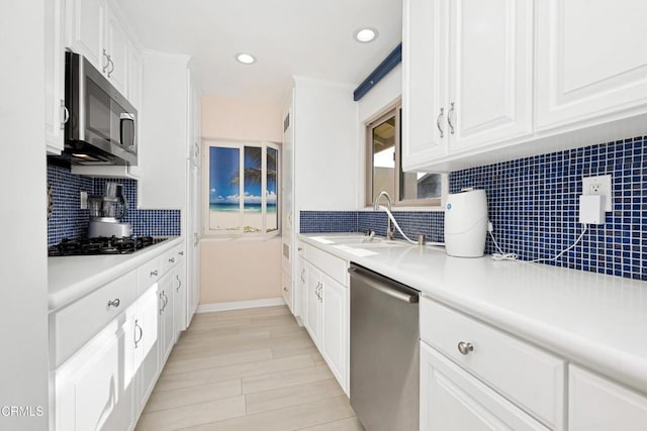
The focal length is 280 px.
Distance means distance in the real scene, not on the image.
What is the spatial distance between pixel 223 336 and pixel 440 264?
2140 mm

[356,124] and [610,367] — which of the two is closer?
[610,367]

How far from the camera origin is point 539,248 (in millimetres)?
1202

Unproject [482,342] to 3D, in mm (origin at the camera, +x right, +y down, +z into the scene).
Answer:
(396, 317, 697)

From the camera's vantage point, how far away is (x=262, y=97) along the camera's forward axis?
3.25m

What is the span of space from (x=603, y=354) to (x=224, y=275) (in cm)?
327

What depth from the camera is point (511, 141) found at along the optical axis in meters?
0.98

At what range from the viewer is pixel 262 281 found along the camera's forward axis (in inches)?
134

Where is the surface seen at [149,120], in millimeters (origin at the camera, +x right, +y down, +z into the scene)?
(-1433, -781, 2303)

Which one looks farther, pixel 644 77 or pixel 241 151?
pixel 241 151

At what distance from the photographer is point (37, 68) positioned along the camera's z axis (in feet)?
2.12

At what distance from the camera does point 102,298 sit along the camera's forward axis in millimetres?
1001

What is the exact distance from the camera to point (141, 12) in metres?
1.86

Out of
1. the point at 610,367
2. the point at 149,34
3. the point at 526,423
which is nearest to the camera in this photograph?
the point at 610,367

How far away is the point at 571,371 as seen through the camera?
52 cm

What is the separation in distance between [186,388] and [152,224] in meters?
1.32

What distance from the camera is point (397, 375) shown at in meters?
1.07

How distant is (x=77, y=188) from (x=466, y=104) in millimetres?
2492

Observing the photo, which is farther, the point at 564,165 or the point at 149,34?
the point at 149,34

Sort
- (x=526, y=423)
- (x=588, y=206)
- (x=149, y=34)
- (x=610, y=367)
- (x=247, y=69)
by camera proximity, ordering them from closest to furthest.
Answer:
(x=610, y=367), (x=526, y=423), (x=588, y=206), (x=149, y=34), (x=247, y=69)

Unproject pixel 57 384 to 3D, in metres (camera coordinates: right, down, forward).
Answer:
(-0.72, 0.46, 0.76)

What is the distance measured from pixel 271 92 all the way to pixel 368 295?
2.63 m

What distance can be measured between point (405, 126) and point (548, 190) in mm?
714
